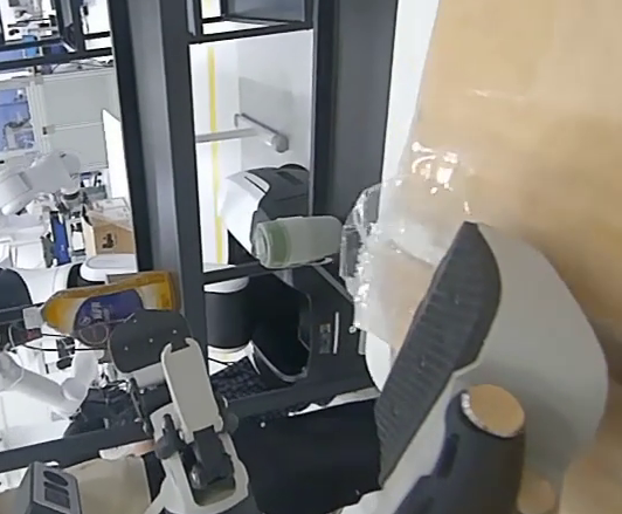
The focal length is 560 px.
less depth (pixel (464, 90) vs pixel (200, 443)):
Pixel (464, 90).
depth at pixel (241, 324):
134.8 cm.
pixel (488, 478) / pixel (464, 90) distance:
7.9 cm.
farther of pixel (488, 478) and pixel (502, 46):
Pixel (502, 46).
